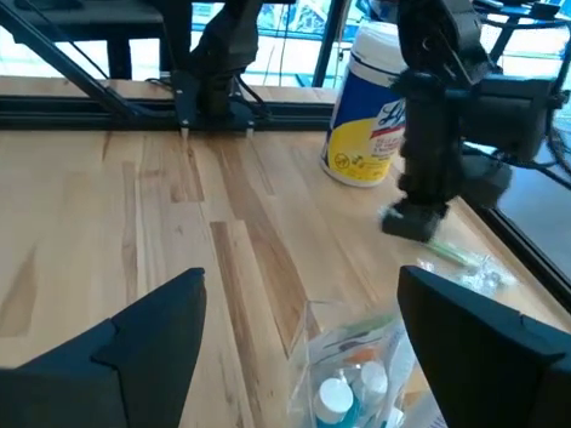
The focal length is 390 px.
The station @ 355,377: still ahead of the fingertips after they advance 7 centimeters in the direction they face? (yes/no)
yes
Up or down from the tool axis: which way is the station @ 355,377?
down
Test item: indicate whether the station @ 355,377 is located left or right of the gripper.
right
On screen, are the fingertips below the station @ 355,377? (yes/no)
no
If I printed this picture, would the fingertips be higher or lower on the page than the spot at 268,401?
higher
